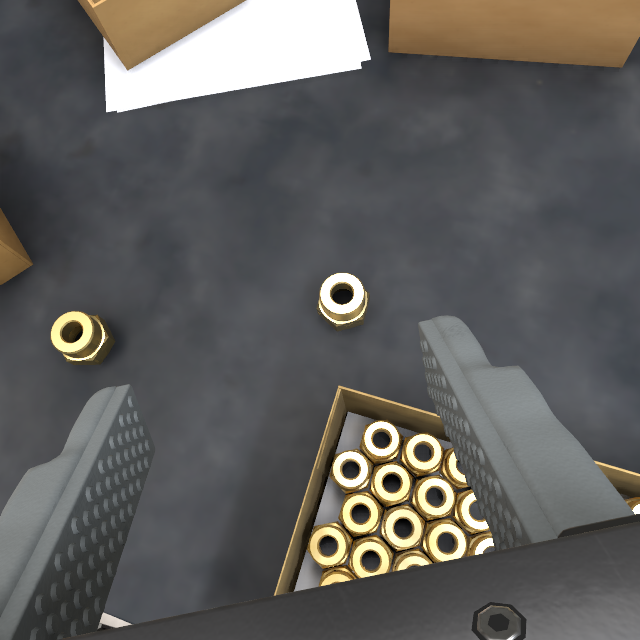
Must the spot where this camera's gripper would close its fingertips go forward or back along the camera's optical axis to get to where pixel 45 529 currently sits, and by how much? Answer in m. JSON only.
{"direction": "back", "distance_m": 0.049}

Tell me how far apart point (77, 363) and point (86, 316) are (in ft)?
0.102

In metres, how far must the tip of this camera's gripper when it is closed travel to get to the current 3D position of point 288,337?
0.202

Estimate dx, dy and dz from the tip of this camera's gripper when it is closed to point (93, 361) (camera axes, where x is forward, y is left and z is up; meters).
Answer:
(0.198, 0.120, -0.007)

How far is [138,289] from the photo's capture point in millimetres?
370

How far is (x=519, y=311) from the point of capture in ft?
1.137

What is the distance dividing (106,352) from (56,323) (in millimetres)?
32

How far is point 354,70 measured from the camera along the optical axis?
40.4cm

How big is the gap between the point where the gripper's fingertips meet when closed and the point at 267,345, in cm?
20.2

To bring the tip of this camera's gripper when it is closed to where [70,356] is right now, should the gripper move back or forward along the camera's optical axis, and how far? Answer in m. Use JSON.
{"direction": "forward", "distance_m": 0.191}

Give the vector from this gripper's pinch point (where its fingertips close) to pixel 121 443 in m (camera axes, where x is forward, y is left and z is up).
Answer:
(-0.018, 0.034, -0.010)

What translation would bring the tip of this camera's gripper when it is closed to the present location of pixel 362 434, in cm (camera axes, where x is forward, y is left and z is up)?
(15.9, -3.1, -4.1)

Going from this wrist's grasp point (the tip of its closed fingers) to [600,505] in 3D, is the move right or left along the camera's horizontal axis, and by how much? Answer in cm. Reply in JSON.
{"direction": "right", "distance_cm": 4.6}

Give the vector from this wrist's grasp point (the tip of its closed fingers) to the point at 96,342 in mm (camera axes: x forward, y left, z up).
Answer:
(192, 116, 4)

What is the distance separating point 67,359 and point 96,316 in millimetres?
29

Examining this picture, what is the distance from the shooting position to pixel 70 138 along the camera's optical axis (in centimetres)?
40.6

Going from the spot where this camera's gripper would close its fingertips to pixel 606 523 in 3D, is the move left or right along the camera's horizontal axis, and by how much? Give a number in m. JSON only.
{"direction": "right", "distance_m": 0.045}

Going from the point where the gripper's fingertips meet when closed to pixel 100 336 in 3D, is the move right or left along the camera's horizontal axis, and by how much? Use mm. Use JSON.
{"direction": "left", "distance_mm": 115}

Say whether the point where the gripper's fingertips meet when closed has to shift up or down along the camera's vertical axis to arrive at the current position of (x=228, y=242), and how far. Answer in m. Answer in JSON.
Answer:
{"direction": "up", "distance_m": 0.064}

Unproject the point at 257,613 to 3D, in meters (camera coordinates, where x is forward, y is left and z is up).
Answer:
(0.062, 0.006, -0.029)
